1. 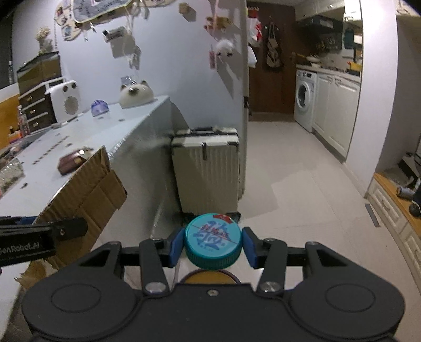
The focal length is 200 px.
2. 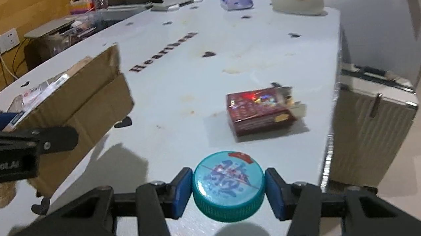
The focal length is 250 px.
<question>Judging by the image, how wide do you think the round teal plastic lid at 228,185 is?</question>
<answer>Around 3.7 centimeters</answer>
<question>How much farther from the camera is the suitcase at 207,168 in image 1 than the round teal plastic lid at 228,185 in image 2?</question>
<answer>89.2 centimeters</answer>
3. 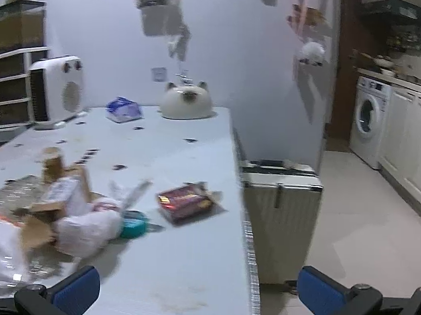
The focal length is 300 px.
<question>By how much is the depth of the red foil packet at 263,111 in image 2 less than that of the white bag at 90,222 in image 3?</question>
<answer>4.4 centimeters</answer>
